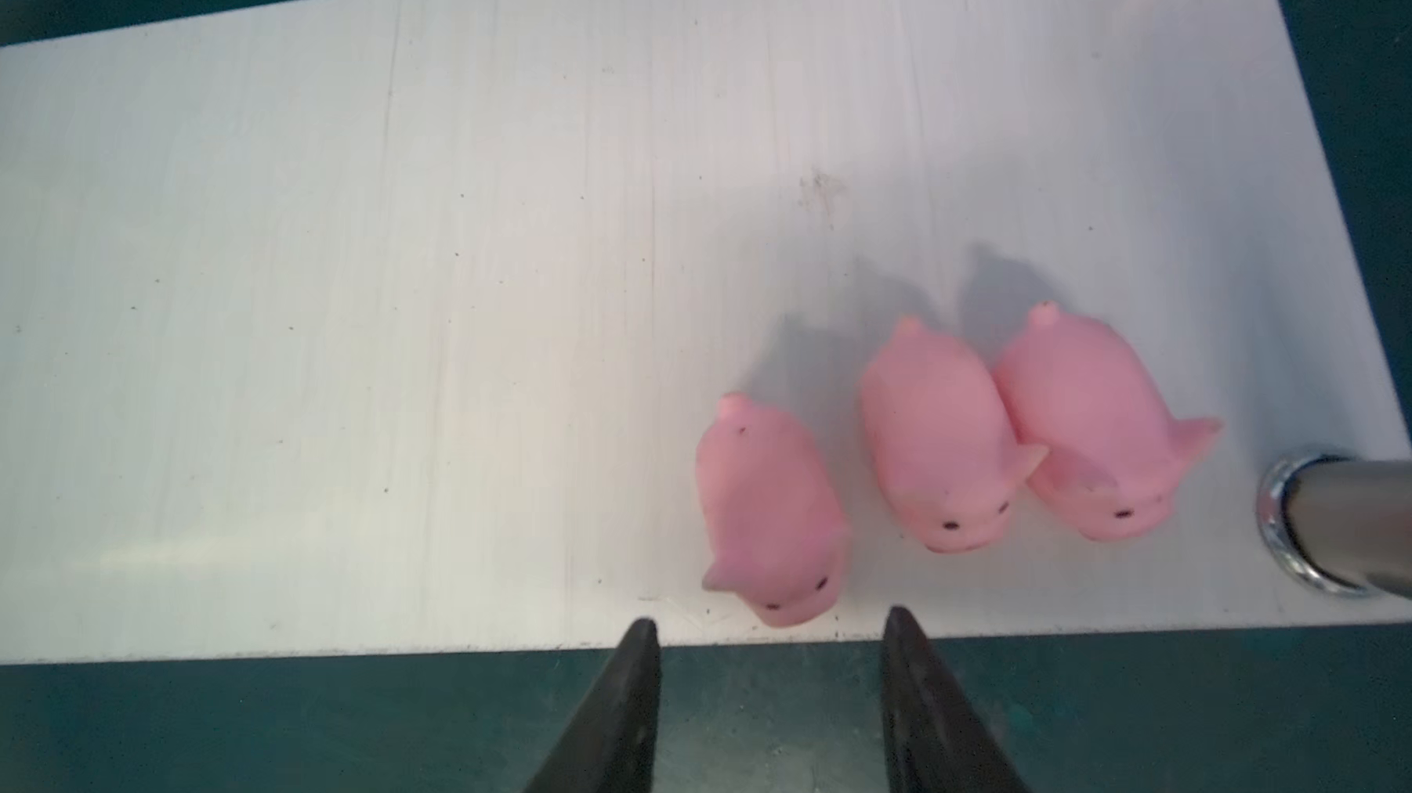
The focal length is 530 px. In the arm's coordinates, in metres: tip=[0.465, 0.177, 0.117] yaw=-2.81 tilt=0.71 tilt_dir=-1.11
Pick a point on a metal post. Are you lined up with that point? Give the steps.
Metal post: pixel (1360, 509)
Going straight down, the gripper lands at: (766, 606)
Offset right in the picture ≈ 0.126 m
Offset up in the picture ≈ 0.021 m
Picture right, in the arm's axes = (cos(yaw), sin(yaw)) = (cos(-2.81), sin(-2.81)) = (-0.946, -0.326)
Picture up, in the arm's axes = (-sin(yaw), cos(yaw)) = (0.326, -0.946)
Move = offset right · picture right + offset up · picture up = 0.126 · (-0.946, -0.326) + 0.021 · (0.326, -0.946) = (-0.112, -0.061) m
Target = tip + move = (0.465, 0.177) + (-0.112, -0.061) = (0.353, 0.116) m
Length of the move = √((-0.112)² + (-0.061)²) = 0.128 m
Lined up (within 0.02 m)? 0.128 ≥ 0.02, so no
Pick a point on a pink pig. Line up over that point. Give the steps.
Pink pig: pixel (1078, 391)
Going straight down, the gripper lands at: (766, 606)
Offset right in the picture ≈ 0.069 m
Offset up in the picture ≈ 0.044 m
Picture right, in the arm's axes = (cos(yaw), sin(yaw)) = (cos(-2.81), sin(-2.81)) = (-0.946, -0.326)
Picture up, in the arm's axes = (-sin(yaw), cos(yaw)) = (0.326, -0.946)
Move = offset right · picture right + offset up · picture up = 0.069 · (-0.946, -0.326) + 0.044 · (0.326, -0.946) = (-0.051, -0.064) m
Target = tip + move = (0.465, 0.177) + (-0.051, -0.064) = (0.414, 0.113) m
Length of the move = √((-0.051)² + (-0.064)²) = 0.082 m
Lined up already (within 0.02 m)? 0.082 ≥ 0.02, so no
